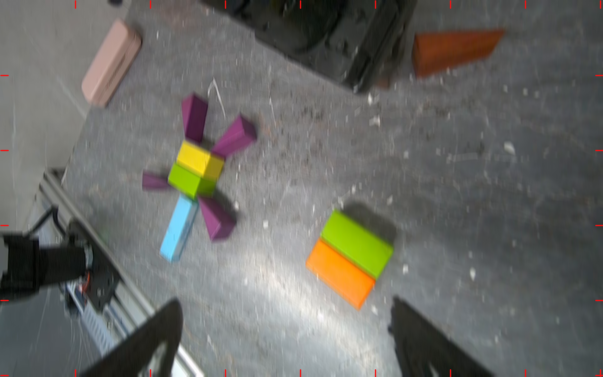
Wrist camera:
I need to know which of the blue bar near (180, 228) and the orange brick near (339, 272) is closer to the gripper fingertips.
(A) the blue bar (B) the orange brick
B
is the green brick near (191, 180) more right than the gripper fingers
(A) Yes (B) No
B
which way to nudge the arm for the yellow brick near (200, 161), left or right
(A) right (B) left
B
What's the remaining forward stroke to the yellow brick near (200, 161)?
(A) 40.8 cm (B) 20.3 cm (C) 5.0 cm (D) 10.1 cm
B
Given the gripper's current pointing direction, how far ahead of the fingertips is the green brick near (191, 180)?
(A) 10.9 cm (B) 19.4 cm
B
